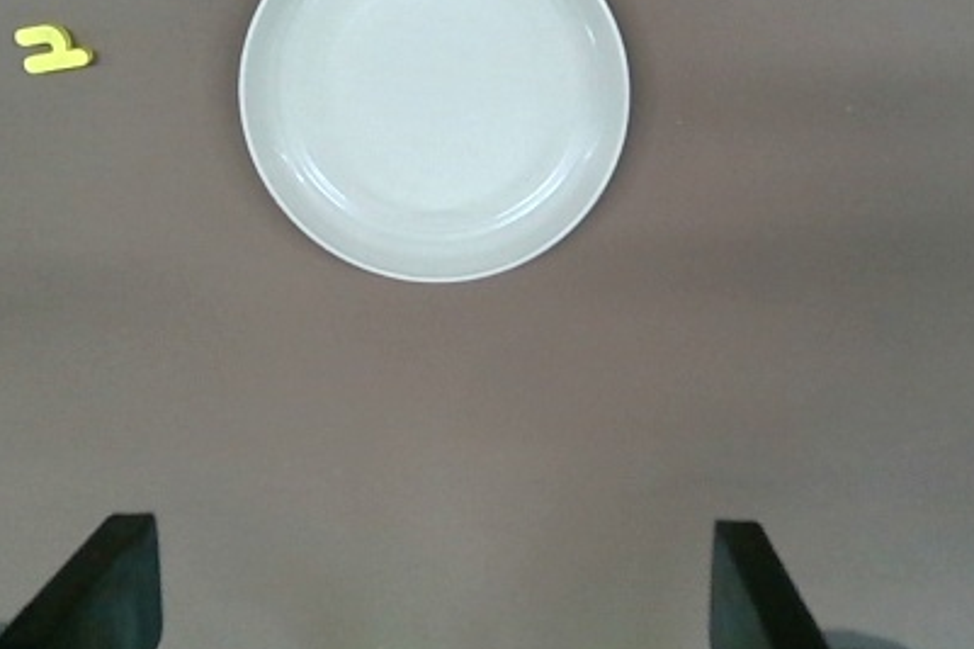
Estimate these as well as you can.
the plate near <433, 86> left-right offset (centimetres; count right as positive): -2.4
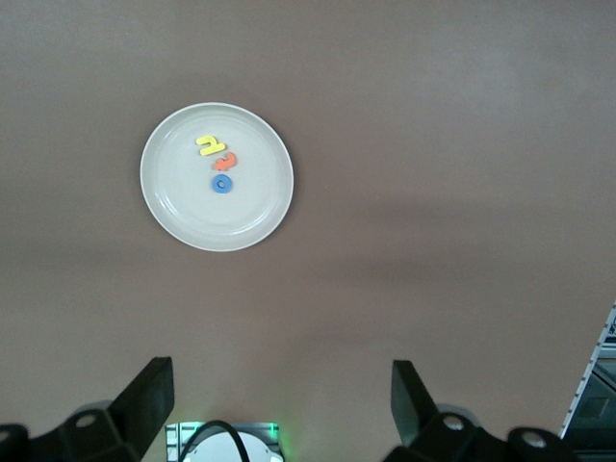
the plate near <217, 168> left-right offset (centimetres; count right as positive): -11.2
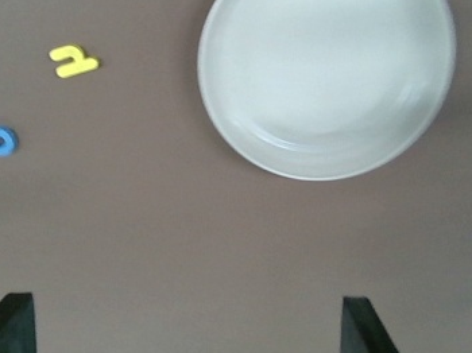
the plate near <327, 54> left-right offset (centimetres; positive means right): 9.4
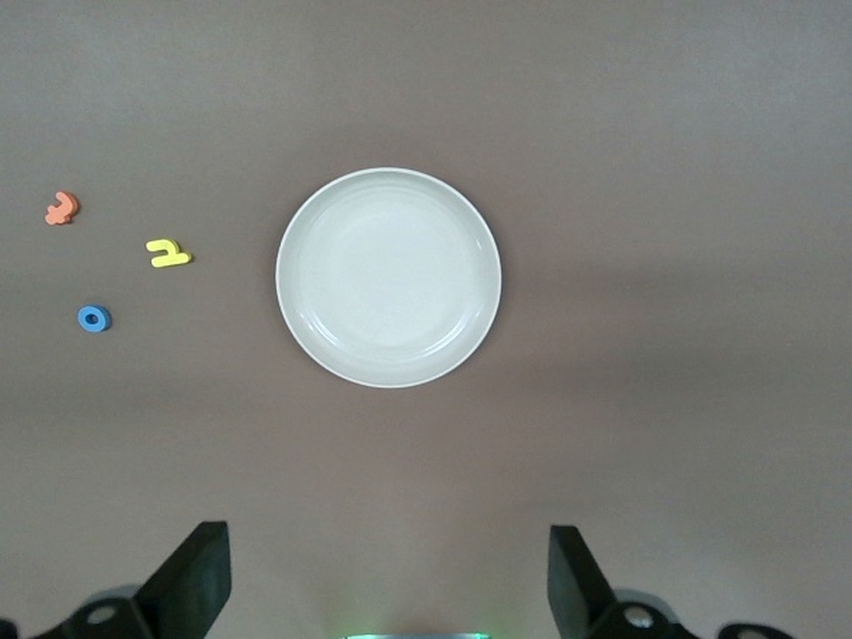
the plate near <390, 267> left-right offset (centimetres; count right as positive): -2.2
